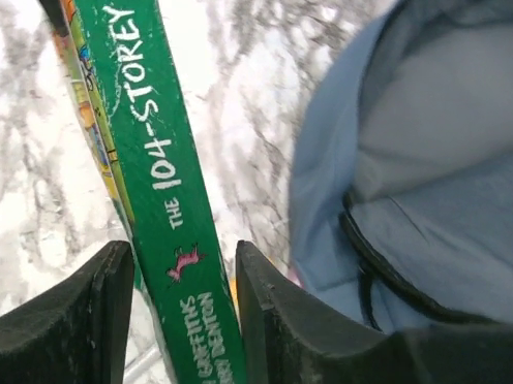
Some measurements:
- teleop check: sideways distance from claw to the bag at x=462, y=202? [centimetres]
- Right by 19.0 cm
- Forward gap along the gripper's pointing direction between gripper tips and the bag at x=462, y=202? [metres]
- 0.113 m
